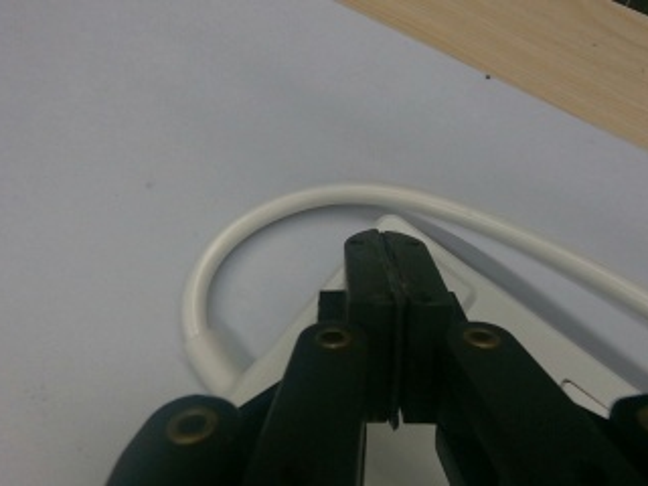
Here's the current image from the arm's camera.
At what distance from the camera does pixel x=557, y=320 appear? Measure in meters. 0.132
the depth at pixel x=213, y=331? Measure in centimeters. 13.0
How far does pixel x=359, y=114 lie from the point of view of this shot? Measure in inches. 6.5
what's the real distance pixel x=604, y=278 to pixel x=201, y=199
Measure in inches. 5.1
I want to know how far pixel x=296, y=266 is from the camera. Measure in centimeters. 14.3
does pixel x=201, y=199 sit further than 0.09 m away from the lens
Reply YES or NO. YES
